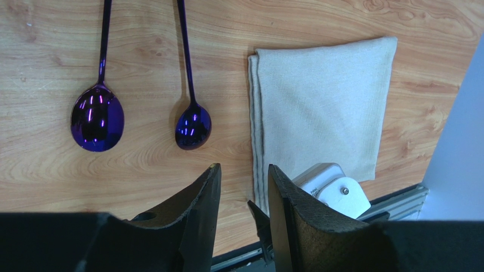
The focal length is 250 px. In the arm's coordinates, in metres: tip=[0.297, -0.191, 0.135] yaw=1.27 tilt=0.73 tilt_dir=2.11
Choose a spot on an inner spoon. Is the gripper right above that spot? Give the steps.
Inner spoon: pixel (192, 125)
Where the gripper would land: (186, 123)
Gap right in the image ~ 0.006 m
Gap up in the image ~ -0.002 m
Image right, in the arm's axes = (cos(yaw), sin(yaw)) = (cos(1.27), sin(1.27)) = (0.296, 0.955)
Image up, in the arm's axes = (-sin(yaw), cos(yaw)) = (-0.955, 0.296)
Move = gap right * image right + gap up * image up = 0.006 * (0.296, 0.955) + (-0.002) * (-0.955, 0.296) = (0.004, 0.005) m
Target = tip + move = (0.297, -0.191) + (0.004, 0.005) = (0.301, -0.186) m
Distance to move = sqrt(0.004**2 + 0.005**2) = 0.006 m
Lined up (within 0.02 m)? 0.006 < 0.02, so yes
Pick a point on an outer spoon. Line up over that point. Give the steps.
Outer spoon: pixel (98, 116)
Where the gripper would land: (186, 123)
Gap right in the image ~ -0.073 m
Gap up in the image ~ 0.018 m
Image right, in the arm's axes = (cos(yaw), sin(yaw)) = (cos(1.27), sin(1.27)) = (0.296, 0.955)
Image up, in the arm's axes = (-sin(yaw), cos(yaw)) = (-0.955, 0.296)
Move = gap right * image right + gap up * image up = -0.073 * (0.296, 0.955) + 0.018 * (-0.955, 0.296) = (-0.039, -0.064) m
Target = tip + move = (0.297, -0.191) + (-0.039, -0.064) = (0.258, -0.255) m
Distance to move = sqrt((-0.039)**2 + (-0.064)**2) = 0.075 m
Already lined up (within 0.02 m)? 0.075 >= 0.02, so no
